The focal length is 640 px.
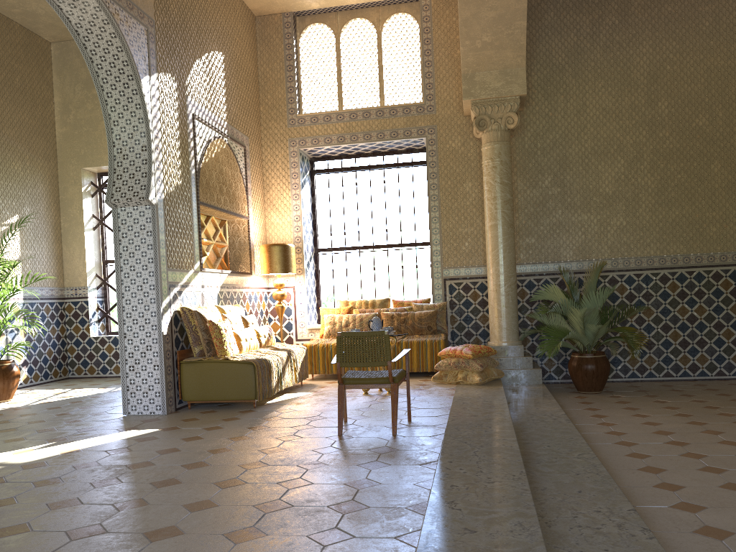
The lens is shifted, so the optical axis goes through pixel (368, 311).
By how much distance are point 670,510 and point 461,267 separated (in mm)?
8492

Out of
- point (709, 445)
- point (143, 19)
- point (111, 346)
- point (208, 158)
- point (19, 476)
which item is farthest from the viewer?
point (111, 346)

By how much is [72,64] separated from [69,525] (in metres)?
13.5

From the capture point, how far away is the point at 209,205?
1125cm

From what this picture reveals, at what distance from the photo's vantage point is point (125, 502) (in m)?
5.22

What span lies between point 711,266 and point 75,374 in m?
14.3

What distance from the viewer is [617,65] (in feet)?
42.3

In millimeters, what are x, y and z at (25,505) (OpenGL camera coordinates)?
(-2830, -1604, -5259)

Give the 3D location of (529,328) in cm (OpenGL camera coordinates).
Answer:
(338, -36, -1334)

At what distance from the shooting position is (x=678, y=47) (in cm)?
1270

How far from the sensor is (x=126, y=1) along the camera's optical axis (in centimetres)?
883

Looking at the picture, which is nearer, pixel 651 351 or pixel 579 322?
pixel 579 322

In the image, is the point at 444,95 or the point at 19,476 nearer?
the point at 19,476

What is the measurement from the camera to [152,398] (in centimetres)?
943

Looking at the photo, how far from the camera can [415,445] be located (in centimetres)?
677

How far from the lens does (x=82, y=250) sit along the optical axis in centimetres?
1505

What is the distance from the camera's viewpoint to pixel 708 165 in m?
12.7

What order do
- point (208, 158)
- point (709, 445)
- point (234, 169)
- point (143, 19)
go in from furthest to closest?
1. point (234, 169)
2. point (208, 158)
3. point (143, 19)
4. point (709, 445)

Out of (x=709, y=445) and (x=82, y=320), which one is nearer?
(x=709, y=445)

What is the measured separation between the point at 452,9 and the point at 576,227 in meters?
5.28

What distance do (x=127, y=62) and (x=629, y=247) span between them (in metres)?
9.83

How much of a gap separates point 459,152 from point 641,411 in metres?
6.52

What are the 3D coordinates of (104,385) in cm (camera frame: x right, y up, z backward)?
(-558, -157, -1349)
